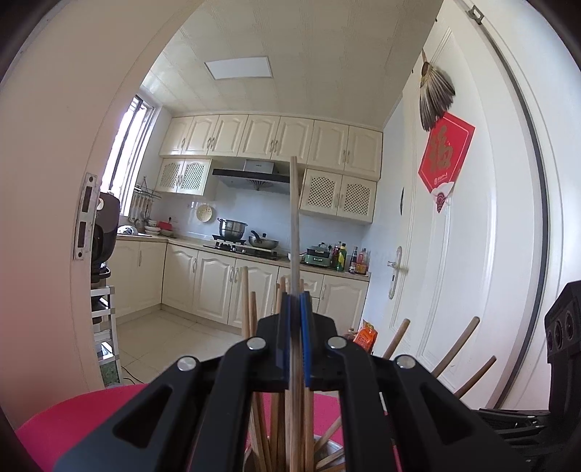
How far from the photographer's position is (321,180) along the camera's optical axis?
2.162 m

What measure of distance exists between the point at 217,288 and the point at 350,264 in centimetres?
127.4

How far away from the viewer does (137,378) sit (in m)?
0.899

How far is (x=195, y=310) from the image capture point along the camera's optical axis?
6.613ft

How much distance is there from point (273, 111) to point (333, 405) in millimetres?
2469

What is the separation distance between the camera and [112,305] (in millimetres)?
637

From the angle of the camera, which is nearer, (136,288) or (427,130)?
(427,130)

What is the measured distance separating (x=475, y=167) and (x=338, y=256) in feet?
5.471

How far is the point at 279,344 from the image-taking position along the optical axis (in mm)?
77

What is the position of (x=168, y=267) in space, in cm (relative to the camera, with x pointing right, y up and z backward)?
(-127.5, -25.4, -204.1)

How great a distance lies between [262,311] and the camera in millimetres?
1951

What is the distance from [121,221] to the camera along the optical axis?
1.878 metres

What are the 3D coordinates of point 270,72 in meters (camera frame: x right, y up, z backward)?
(-0.181, 1.415, -1.454)

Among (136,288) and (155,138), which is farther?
(155,138)

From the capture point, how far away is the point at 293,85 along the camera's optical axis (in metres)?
1.613

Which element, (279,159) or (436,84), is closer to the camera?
(436,84)

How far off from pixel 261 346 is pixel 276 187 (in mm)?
2281

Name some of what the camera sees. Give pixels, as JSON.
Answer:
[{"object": "single chopstick", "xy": [294, 226]}]
